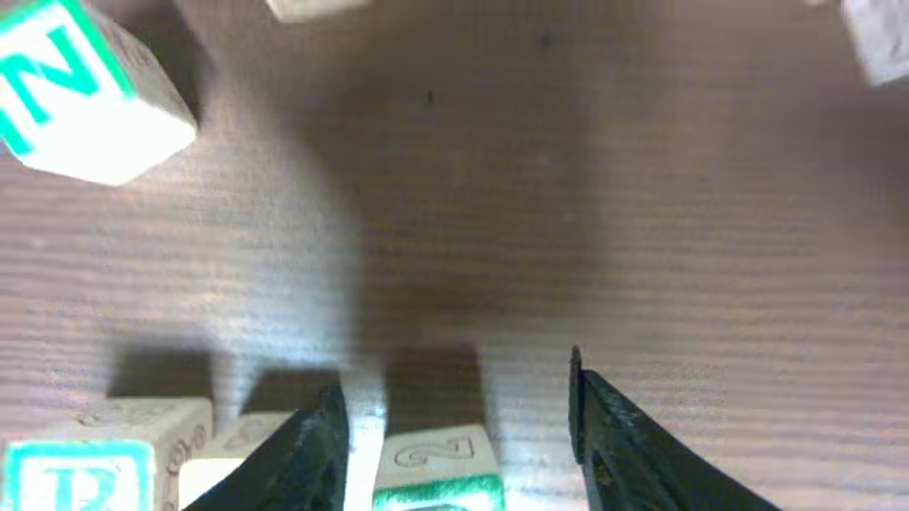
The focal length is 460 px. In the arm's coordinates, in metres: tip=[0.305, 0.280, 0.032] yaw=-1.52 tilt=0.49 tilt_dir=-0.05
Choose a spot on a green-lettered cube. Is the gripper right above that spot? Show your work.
Green-lettered cube: pixel (436, 476)
Spot straight below the gripper: (443, 382)
Gap right in the picture: about -0.003 m
Gap up in the picture: about -0.018 m
Picture right, in the arm's axes = (cos(yaw), sin(yaw)) = (cos(-1.52), sin(-1.52)) = (0.051, -0.999)
Picture up, in the arm's axes = (-sin(yaw), cos(yaw)) = (0.999, 0.051)
Move = gap right * picture right + gap up * picture up = -0.003 * (0.051, -0.999) + (-0.018) * (0.999, 0.051) = (-0.018, 0.002) m
New position = tip + move = (0.305, 0.280) + (-0.018, 0.002) = (0.287, 0.282) m
Distance to move = sqrt((-0.018)^2 + 0.002^2) = 0.018 m
Lined up (within 0.02 m)? 0.018 < 0.02, so yes
